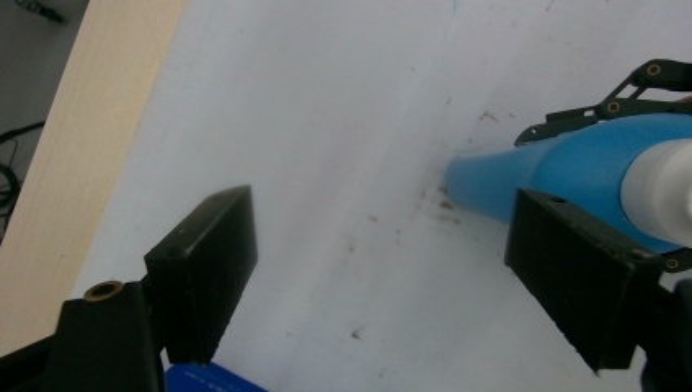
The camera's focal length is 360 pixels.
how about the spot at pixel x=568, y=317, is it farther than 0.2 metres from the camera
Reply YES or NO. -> NO
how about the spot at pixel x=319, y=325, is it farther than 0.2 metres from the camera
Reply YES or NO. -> YES
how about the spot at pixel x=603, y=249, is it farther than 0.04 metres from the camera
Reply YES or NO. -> YES
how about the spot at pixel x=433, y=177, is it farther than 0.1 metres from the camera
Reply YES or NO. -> YES
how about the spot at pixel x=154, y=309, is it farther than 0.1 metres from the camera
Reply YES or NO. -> NO
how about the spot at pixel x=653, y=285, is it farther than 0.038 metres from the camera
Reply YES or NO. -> YES
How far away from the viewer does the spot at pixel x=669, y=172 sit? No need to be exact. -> about 0.10 metres
